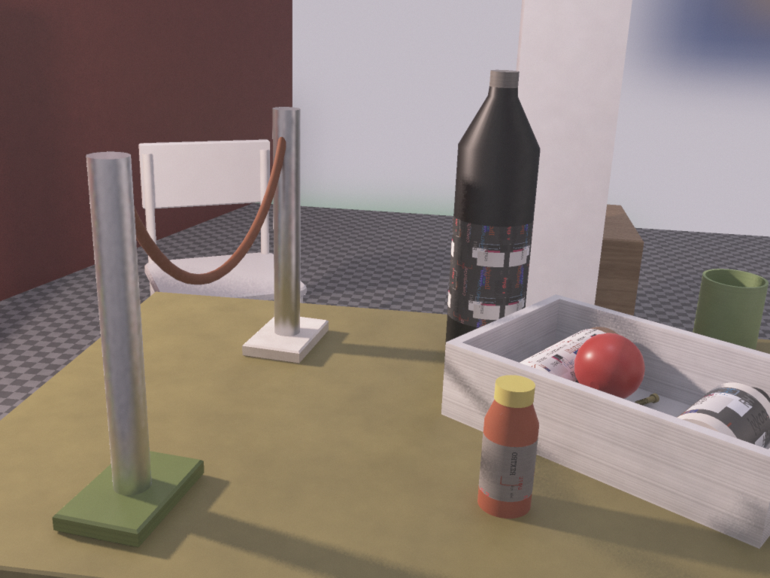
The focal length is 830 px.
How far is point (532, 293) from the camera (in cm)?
228.6
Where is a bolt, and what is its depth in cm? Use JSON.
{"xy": [648, 400], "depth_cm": 82.9}
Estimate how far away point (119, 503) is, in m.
0.619
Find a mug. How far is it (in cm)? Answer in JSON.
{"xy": [731, 306], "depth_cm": 93.0}
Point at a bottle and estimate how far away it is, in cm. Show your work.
Pixel: (492, 211)
Opposite edges: (454, 206), (534, 211)
Apparent span = √((534 - 454)² + (211 - 206)²) = 80 px
Actual span ≈ 8.5 cm
Depth = focal length · actual span / apparent span = 830 · 8.5 / 80 = 88.2 cm
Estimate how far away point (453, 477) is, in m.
0.698
